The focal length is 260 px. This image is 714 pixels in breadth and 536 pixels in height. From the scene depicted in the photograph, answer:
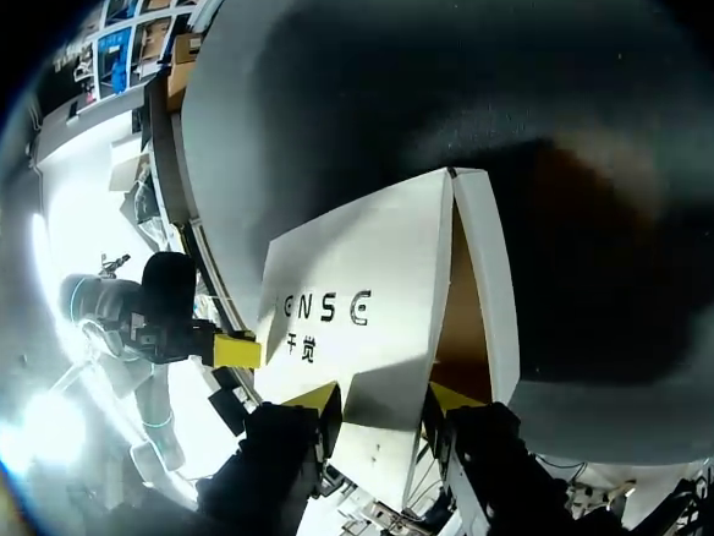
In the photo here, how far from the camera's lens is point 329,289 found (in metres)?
0.148

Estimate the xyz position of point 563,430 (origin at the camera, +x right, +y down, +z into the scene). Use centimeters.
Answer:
(16.4, 12.8, 12.5)

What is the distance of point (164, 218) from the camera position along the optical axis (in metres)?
2.076

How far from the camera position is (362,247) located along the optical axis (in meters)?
0.129

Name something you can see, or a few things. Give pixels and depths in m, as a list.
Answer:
- lid (361, 291): 0.126 m

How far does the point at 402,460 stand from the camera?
87mm

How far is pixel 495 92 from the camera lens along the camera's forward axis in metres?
0.095

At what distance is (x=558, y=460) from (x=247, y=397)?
3.481m

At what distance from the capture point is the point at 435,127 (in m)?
0.128

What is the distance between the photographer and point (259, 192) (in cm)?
30.4

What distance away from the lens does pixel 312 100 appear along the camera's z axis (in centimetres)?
18.3

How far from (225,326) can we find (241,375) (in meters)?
1.461

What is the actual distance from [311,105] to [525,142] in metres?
0.170

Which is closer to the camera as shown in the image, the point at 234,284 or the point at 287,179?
the point at 287,179

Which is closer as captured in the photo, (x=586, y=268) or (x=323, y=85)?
(x=586, y=268)

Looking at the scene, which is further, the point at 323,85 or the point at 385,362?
the point at 323,85

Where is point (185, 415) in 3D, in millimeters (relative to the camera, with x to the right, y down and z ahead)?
(-2250, 1795, 2334)

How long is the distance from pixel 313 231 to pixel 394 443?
13.5 cm
